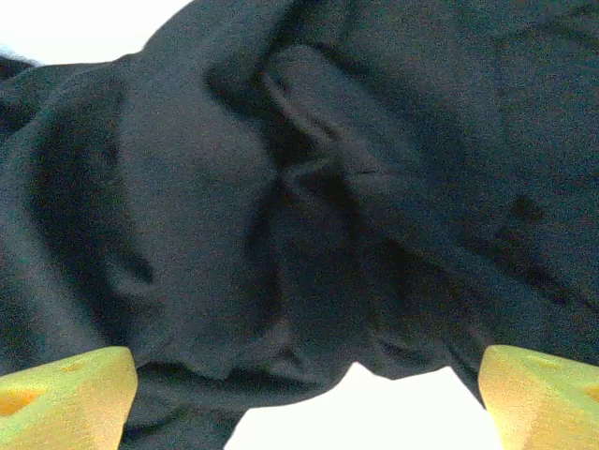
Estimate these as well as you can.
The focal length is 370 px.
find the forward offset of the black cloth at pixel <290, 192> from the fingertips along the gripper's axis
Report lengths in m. 0.077 metres
